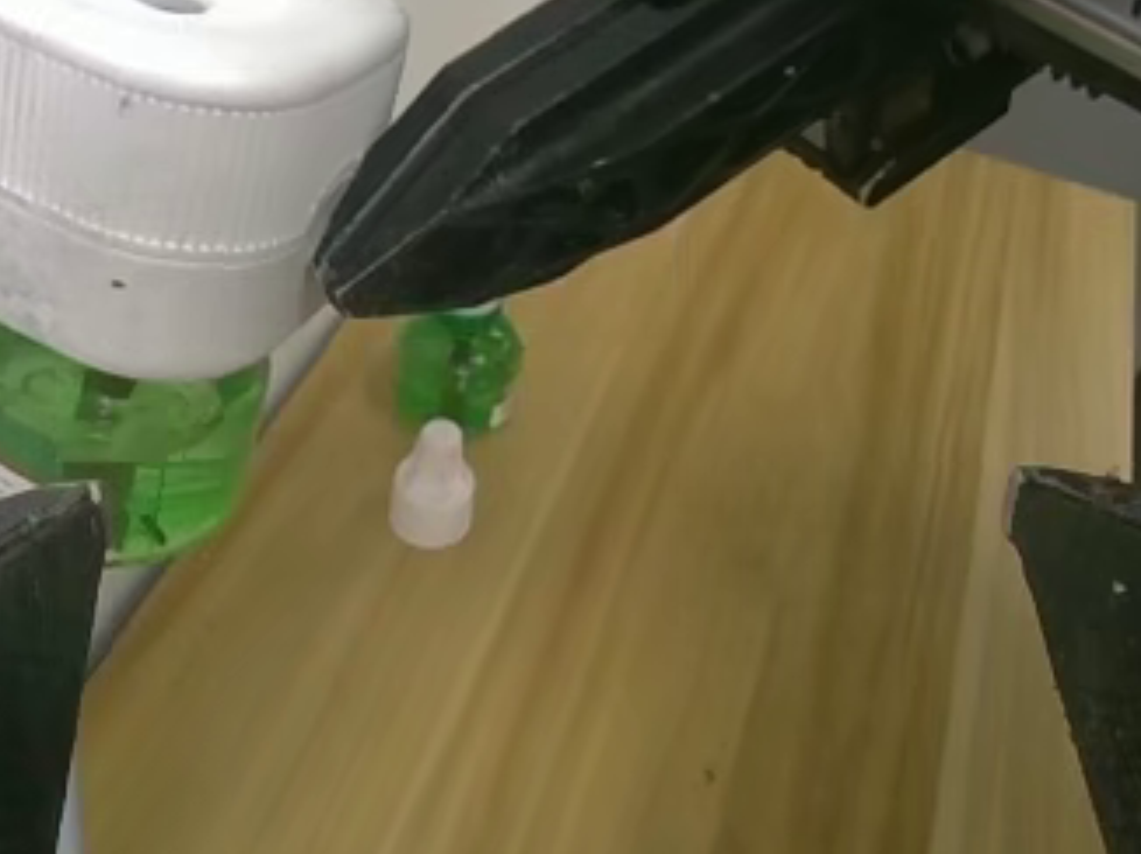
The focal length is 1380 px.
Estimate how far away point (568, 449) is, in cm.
47.8
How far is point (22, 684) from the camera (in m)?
0.08
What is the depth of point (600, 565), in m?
0.44
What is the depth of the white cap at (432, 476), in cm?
44.6
